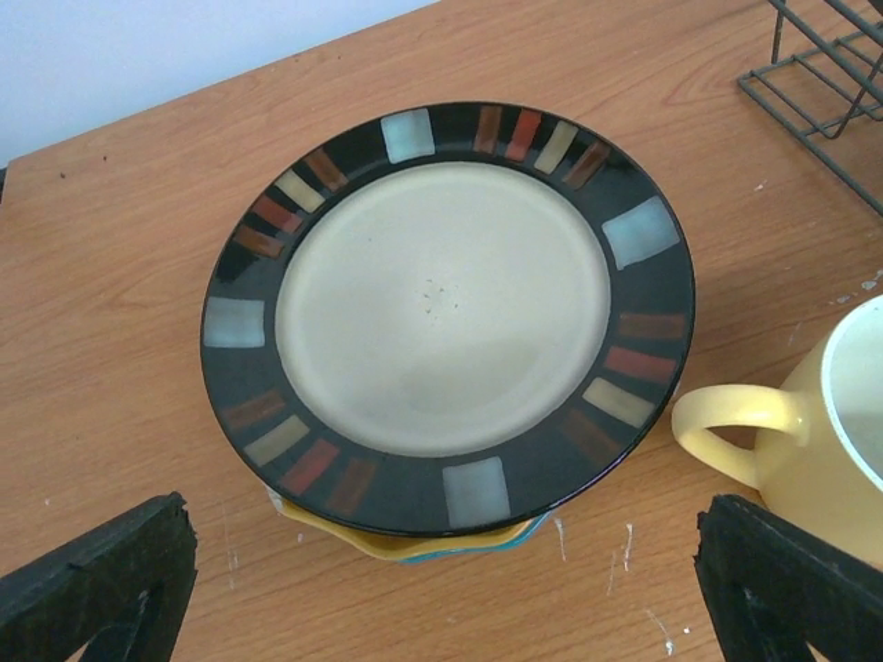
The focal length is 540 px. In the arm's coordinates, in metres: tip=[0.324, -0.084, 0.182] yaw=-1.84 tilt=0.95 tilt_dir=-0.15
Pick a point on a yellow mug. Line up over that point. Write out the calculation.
Yellow mug: at (814, 465)
Spot straight below the gripper: (512, 593)
Gap right in the picture ≈ 0.103 m
Gap up in the picture ≈ 0.030 m
Picture right, in the arm's axes = (cos(yaw), sin(yaw)) = (cos(-1.84), sin(-1.84)) = (-0.266, -0.964)
Picture up, in the arm's axes = (-sin(yaw), cos(yaw)) = (0.964, -0.266)
Move = gap right × picture right + gap up × picture up = 0.103 × (-0.266, -0.964) + 0.030 × (0.964, -0.266) = (0.002, -0.107) m
Goal = tip + move = (0.324, -0.084) + (0.002, -0.107) = (0.326, -0.191) m
Distance to move = √(0.002² + (-0.107)²) = 0.107 m
Lined up already (within 0.02 m)? 0.107 ≥ 0.02, so no
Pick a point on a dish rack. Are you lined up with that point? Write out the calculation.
Dish rack: at (759, 79)
Spot straight below the gripper: (512, 593)
Gap right in the picture ≈ 0.183 m
Gap up in the picture ≈ 0.303 m
Picture right, in the arm's axes = (cos(yaw), sin(yaw)) = (cos(-1.84), sin(-1.84)) = (-0.266, -0.964)
Picture up, in the arm's axes = (-sin(yaw), cos(yaw)) = (0.964, -0.266)
Move = gap right × picture right + gap up × picture up = 0.183 × (-0.266, -0.964) + 0.303 × (0.964, -0.266) = (0.243, -0.257) m
Goal = tip + move = (0.324, -0.084) + (0.243, -0.257) = (0.567, -0.341) m
Distance to move = √(0.243² + (-0.257)²) = 0.354 m
Lined up (within 0.02 m)? 0.354 ≥ 0.02, so no
